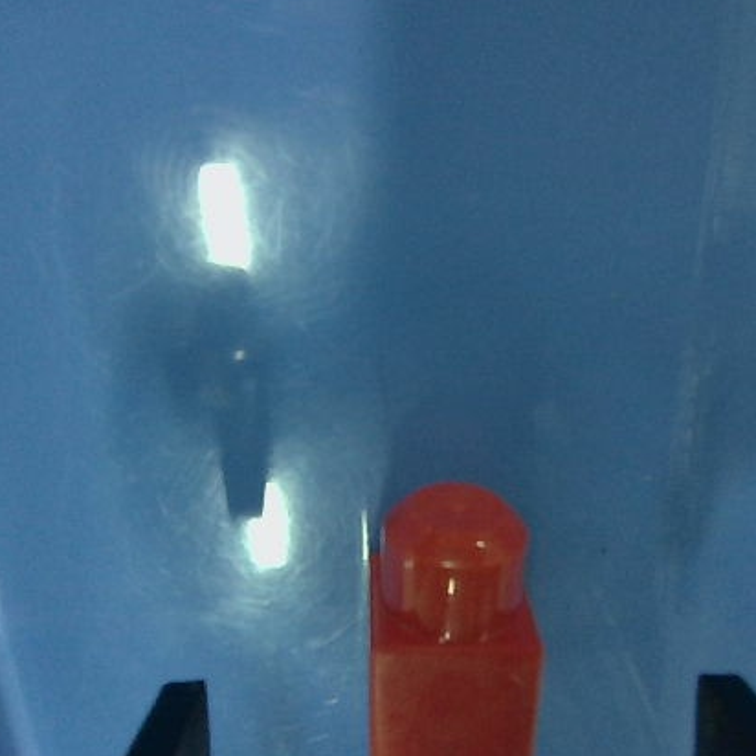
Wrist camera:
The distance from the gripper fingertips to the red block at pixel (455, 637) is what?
around 1.6 cm

